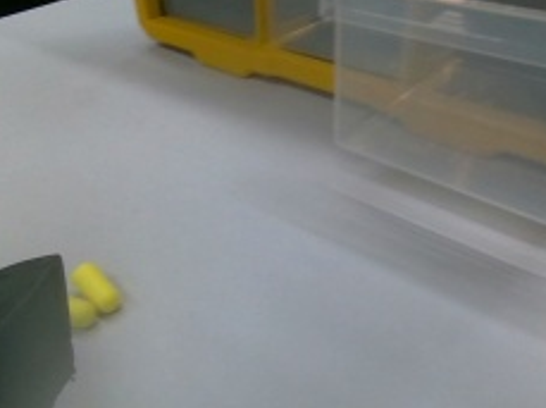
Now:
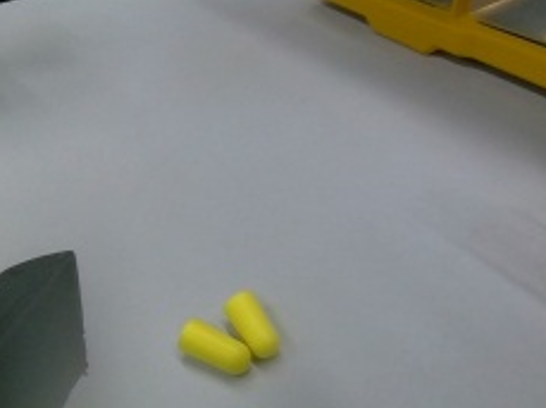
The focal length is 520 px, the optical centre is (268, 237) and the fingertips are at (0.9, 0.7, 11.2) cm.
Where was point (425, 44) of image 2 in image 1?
[241, 69]
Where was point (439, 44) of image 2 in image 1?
[252, 68]
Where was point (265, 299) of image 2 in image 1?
[108, 271]
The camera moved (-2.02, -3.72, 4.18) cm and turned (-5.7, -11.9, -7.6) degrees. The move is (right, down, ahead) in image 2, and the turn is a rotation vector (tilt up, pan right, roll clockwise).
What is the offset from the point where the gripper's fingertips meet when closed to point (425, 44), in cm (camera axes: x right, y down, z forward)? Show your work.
Same point in image 1: (241, 69)
Lens distortion: small
With the camera's turn undone = (241, 69) rotated by (5.7, 11.9, 7.6) degrees = (378, 12)
Disparity in x = 378 − 425 = -47 px
Pixels from centre = 378 − 268 = 110 px
Depth = (focal length × move right − pixels from centre × move ahead) ÷ disparity = (520 × (-2.02) − 110 × 4.18) ÷ (-47) = (-1050.4 − 459.8) ÷ (-47) = -1510.2 ÷ (-47) = 32.1 cm
Right of the camera = (x − centre x) × depth ÷ focal length = (425 − 268) × 32.1 ÷ 520 = 9.7 cm
Down from the camera = (y − centre y) × depth ÷ focal length = (44 − 237) × 32.1 ÷ 520 = -11.9 cm
From the fingertips = (right, down, depth) − fingertips = (9.7, -11.9, 32.1) − (0.9, 0.7, 11.2) = (8.8, -12.6, 20.9) cm
Between the fingers? no
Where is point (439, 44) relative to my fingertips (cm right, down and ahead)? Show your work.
Same point in image 1: (252, 68)
Lens distortion: small
With the camera's turn undone = (252, 68) rotated by (5.7, 11.9, 7.6) degrees = (390, 11)
Disparity in x = 390 − 439 = -49 px
Pixels from centre = 390 − 268 = 122 px
Depth = (focal length × move right − pixels from centre × move ahead) ÷ disparity = (520 × (-2.02) − 122 × 4.18) ÷ (-49) = (-1050.4 − 509.96) ÷ (-49) = -1560.36 ÷ (-49) = 31.8 cm
Right of the camera = (x − centre x) × depth ÷ focal length = (439 − 268) × 31.8 ÷ 520 = 10.5 cm
Down from the camera = (y − centre y) × depth ÷ focal length = (44 − 237) × 31.8 ÷ 520 = -11.8 cm
From the fingertips = (right, down, depth) − fingertips = (10.5, -11.8, 31.8) − (0.9, 0.7, 11.2) = (9.6, -12.5, 20.6) cm
Between the fingers? no
